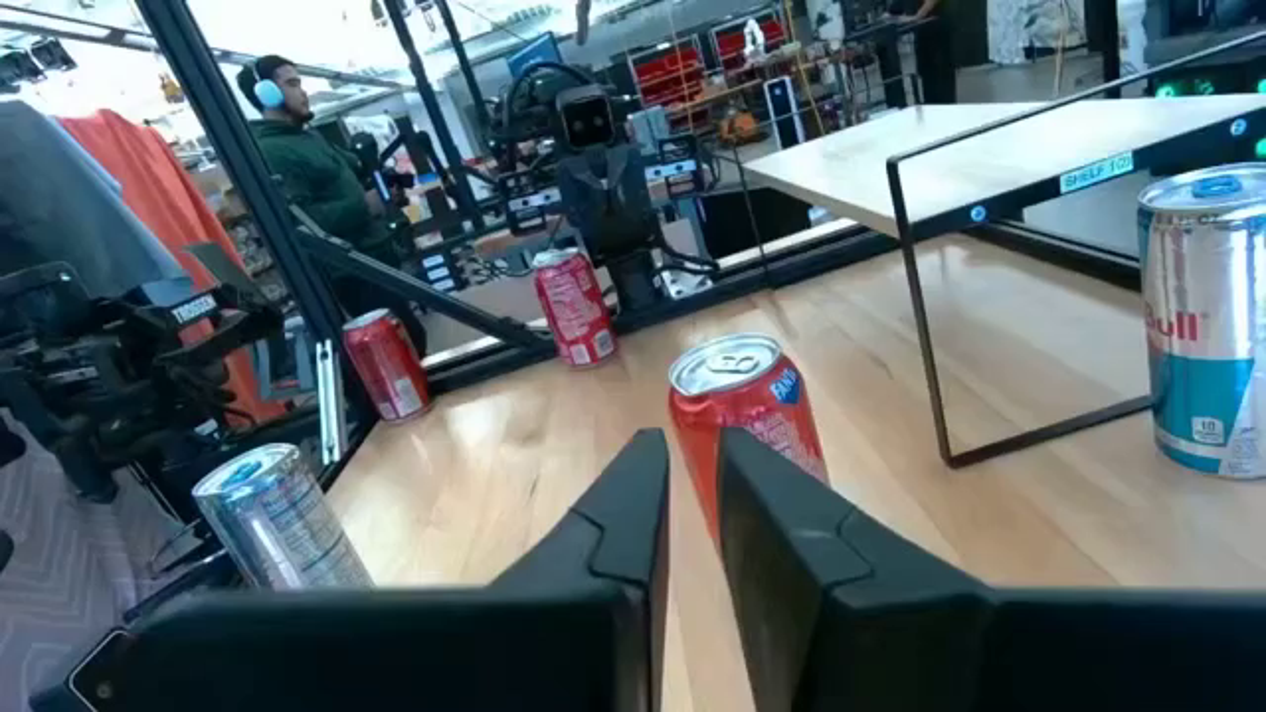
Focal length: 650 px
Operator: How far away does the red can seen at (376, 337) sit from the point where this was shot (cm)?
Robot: 70.5
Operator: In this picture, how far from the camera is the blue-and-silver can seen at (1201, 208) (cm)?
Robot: 26.0
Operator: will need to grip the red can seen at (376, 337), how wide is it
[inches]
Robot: 2.4
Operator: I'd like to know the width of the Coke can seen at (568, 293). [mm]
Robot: 60
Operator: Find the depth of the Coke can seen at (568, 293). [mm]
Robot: 660
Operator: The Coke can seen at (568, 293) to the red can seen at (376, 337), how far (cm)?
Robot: 22.4
